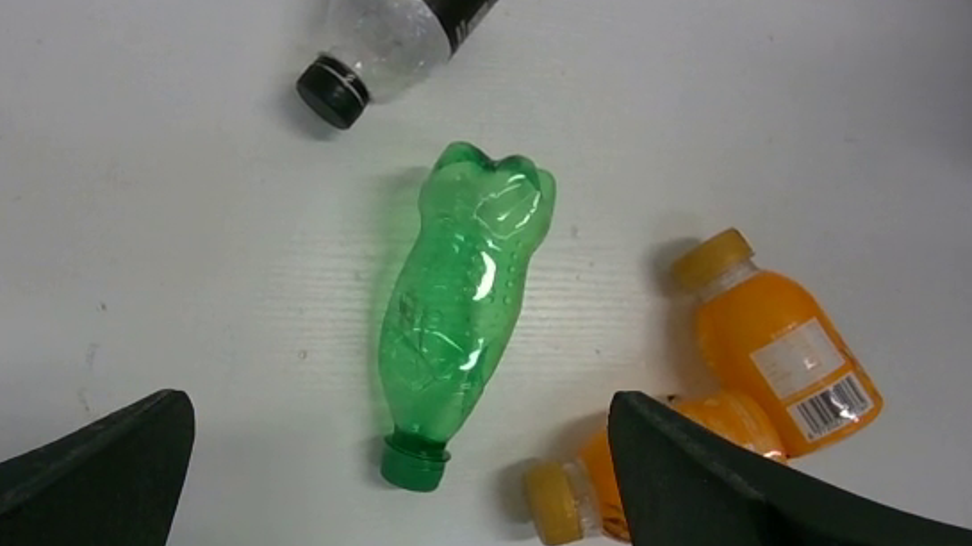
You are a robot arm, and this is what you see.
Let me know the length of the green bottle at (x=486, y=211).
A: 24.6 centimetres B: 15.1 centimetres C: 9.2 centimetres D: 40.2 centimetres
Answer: B
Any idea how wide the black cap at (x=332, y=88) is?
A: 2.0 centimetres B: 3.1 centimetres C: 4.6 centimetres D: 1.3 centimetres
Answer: B
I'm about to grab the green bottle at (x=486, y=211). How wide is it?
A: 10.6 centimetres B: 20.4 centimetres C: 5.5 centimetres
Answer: C
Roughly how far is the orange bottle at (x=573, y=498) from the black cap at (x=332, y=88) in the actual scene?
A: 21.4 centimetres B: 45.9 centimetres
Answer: A
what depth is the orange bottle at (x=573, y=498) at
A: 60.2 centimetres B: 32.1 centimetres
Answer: B
